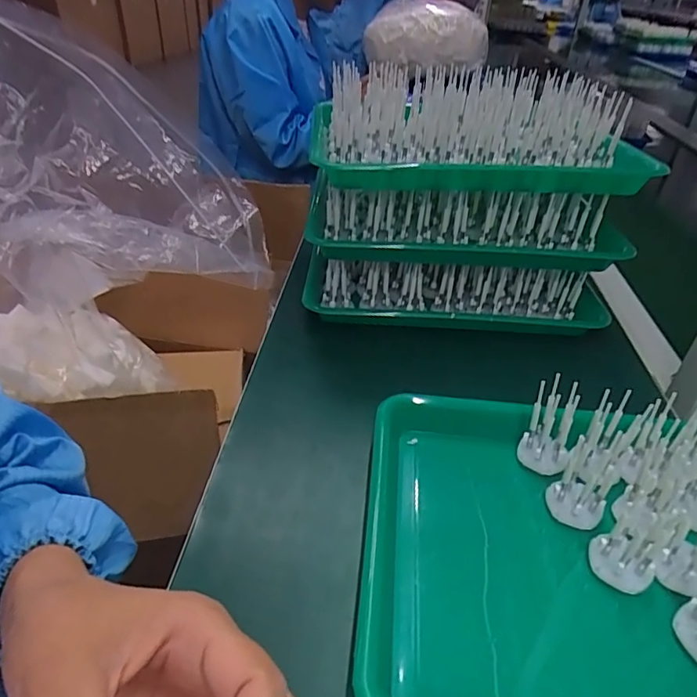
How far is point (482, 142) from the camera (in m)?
0.478
